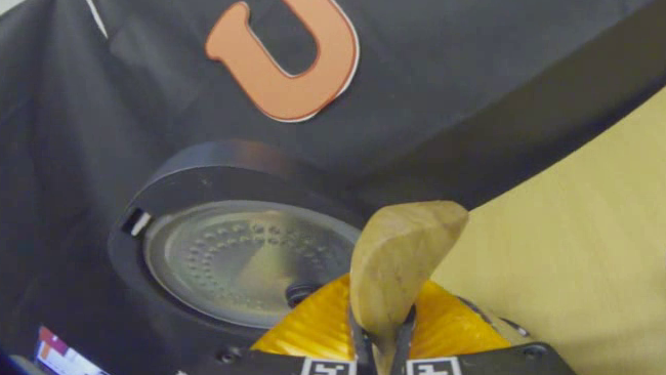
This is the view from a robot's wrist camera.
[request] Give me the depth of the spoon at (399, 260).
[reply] About 9.9 cm
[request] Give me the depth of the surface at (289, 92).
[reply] About 62.3 cm
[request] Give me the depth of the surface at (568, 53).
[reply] About 37.6 cm
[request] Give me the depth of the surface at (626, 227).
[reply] About 29.9 cm
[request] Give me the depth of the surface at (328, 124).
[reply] About 63.8 cm
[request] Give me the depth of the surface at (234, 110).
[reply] About 70.8 cm
